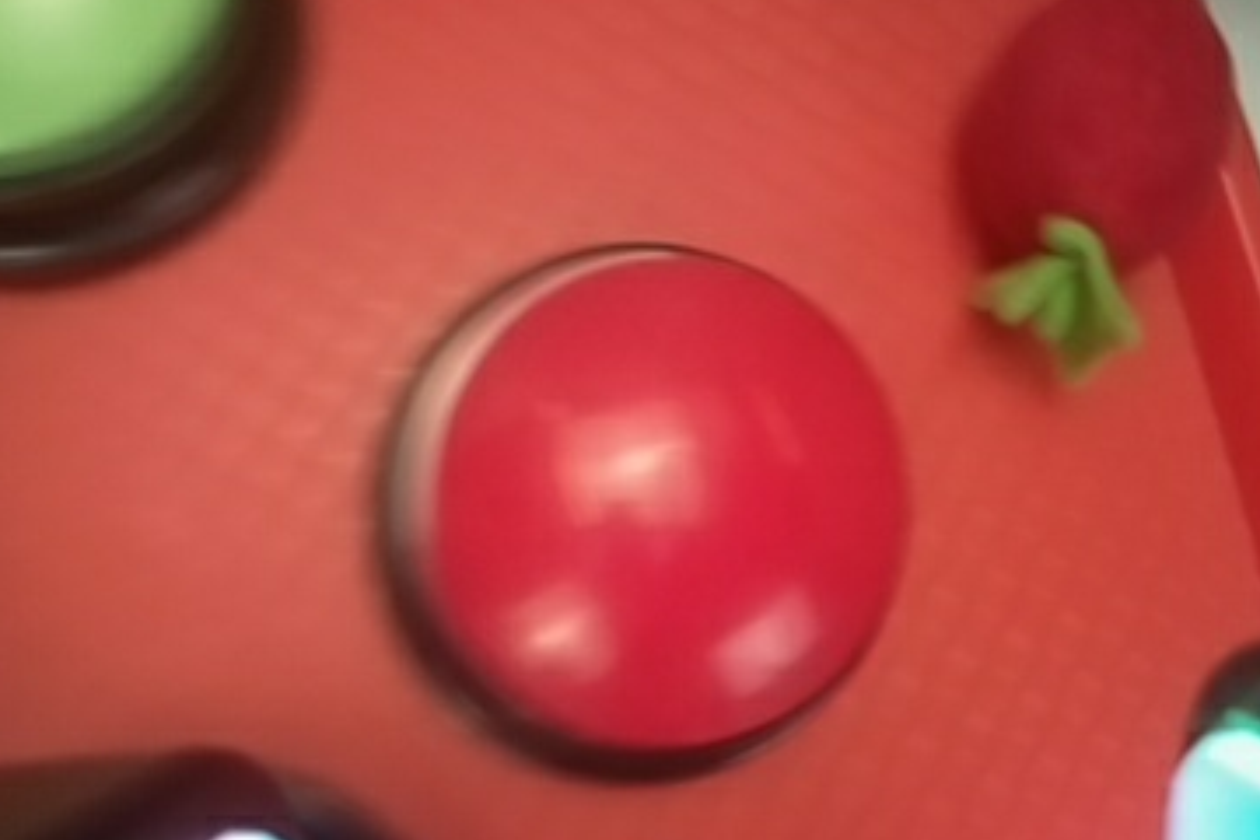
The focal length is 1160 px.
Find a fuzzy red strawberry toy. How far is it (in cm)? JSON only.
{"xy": [1097, 124], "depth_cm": 19.1}
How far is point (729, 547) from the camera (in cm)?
16.6
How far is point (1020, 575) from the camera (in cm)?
21.8
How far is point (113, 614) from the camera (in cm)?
17.6
